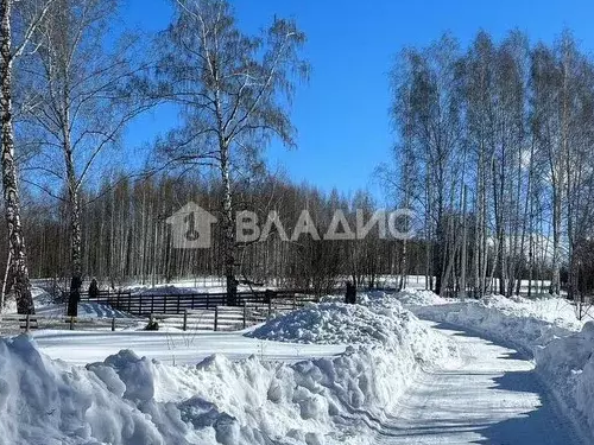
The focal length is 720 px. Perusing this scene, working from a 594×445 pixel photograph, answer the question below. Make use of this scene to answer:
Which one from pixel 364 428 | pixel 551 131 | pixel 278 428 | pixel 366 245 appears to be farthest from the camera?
pixel 366 245

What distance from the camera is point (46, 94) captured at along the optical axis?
20.9m

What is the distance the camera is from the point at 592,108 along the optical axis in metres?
33.5

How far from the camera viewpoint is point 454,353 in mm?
18166

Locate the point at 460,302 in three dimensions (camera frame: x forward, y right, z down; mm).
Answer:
(33633, 7635, 3725)

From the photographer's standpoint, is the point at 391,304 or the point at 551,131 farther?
the point at 551,131

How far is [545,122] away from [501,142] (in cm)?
234

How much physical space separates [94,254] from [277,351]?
4908 cm

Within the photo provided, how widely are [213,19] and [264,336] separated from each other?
12.7 meters

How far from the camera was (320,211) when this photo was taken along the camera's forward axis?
6343 cm

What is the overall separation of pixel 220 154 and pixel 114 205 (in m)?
32.9

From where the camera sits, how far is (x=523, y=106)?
34667 millimetres

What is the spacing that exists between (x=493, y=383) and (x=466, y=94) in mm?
23896

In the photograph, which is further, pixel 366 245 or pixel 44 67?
pixel 366 245

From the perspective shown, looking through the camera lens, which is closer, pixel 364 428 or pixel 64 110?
pixel 364 428

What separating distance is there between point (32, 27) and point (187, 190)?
40223mm

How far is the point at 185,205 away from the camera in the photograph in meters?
48.7

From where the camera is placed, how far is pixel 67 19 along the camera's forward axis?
20.3 meters

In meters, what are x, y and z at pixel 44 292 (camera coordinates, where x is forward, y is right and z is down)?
(37.61, -13.28, 3.69)

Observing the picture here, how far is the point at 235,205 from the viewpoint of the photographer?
29.4 meters

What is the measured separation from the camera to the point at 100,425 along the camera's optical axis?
4.74m

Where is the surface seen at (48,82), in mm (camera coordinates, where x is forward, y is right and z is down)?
(20768, -7212, -4059)

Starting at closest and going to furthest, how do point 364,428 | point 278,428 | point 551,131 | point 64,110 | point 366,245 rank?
point 278,428 → point 364,428 → point 64,110 → point 551,131 → point 366,245
